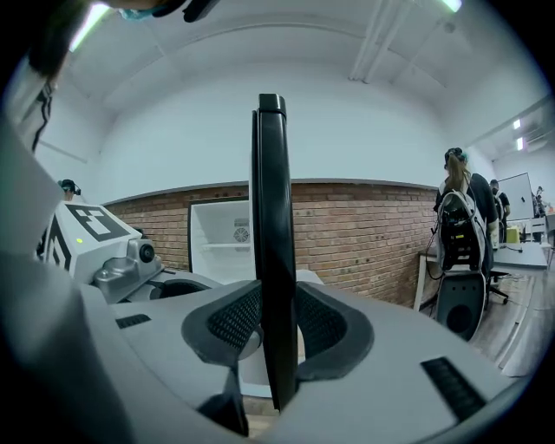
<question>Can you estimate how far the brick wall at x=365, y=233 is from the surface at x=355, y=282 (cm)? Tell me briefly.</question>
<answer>Looks like 41.7 cm.</answer>
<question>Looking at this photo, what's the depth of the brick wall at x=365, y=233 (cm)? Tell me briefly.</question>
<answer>97.9 cm.</answer>
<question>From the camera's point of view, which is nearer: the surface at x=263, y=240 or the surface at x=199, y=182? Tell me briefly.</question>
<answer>That's the surface at x=263, y=240.</answer>
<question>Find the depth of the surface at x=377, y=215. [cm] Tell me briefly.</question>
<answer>About 99.1 cm from the camera.</answer>
